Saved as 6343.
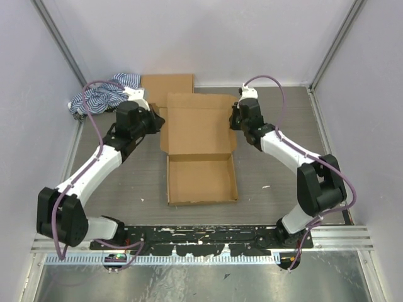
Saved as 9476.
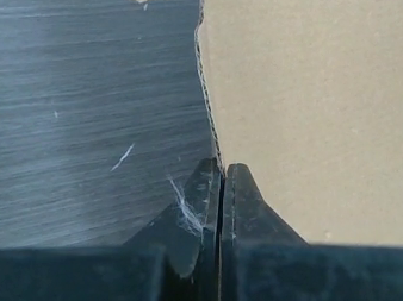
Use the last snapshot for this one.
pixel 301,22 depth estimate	19.9cm
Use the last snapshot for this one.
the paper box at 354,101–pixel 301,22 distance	5.6cm
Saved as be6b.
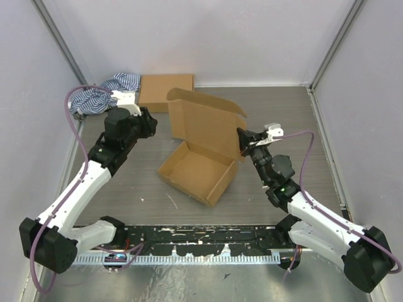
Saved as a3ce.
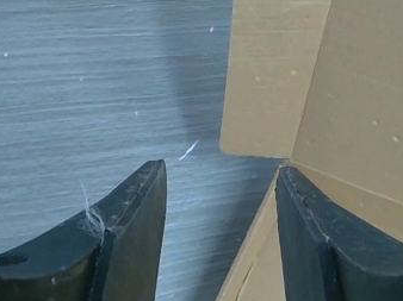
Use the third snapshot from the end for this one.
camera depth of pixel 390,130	25.3cm
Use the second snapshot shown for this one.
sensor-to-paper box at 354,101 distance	23.1cm
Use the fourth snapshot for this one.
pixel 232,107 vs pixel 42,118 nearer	pixel 232,107
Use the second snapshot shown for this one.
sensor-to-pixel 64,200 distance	32.6cm
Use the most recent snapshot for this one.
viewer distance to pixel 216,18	44.7cm
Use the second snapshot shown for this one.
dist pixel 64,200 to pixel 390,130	21.5cm
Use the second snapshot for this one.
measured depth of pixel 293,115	20.7cm
